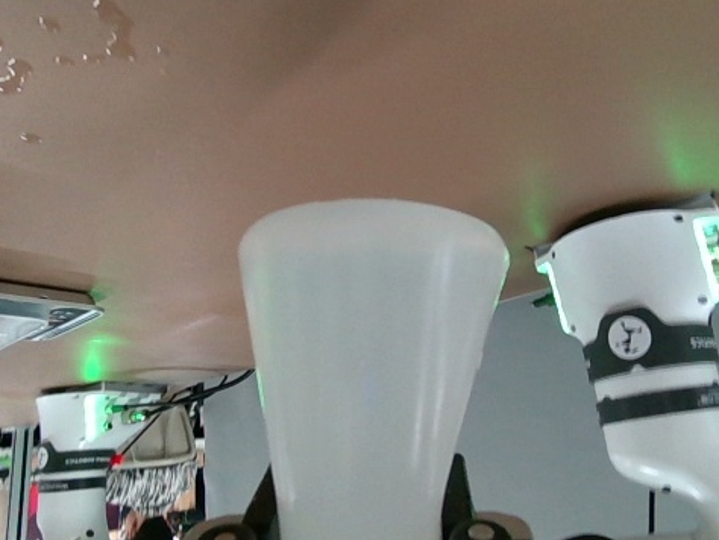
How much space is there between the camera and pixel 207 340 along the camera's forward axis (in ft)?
2.94

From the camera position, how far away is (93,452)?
1.12 metres

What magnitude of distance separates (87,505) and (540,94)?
3.575 feet

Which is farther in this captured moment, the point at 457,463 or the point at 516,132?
the point at 516,132

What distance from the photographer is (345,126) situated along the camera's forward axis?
365 mm

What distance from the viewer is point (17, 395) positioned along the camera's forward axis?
118.7cm

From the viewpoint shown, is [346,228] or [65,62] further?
[65,62]

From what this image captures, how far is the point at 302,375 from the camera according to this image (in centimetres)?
12.1

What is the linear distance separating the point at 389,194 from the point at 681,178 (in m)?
0.25

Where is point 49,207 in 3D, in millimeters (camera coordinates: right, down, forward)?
(-222, -45, 438)

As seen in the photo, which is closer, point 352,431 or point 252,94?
point 352,431

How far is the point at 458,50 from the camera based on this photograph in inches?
11.95

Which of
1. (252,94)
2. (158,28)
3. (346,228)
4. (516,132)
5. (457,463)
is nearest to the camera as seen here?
(346,228)

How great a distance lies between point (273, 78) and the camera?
0.32 meters

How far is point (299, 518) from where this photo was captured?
0.12 metres

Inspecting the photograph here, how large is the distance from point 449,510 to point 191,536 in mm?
54

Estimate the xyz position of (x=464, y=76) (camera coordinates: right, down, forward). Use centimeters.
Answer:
(5.9, -10.9, 32.5)

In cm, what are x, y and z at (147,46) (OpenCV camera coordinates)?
(-10.0, -10.6, 28.6)

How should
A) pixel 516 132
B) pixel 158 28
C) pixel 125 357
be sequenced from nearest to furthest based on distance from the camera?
pixel 158 28 < pixel 516 132 < pixel 125 357

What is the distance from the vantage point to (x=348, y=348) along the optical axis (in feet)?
0.38

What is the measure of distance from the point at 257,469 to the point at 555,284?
5.199ft

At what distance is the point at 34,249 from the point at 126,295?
149 millimetres

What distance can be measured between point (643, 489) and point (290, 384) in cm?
132.1
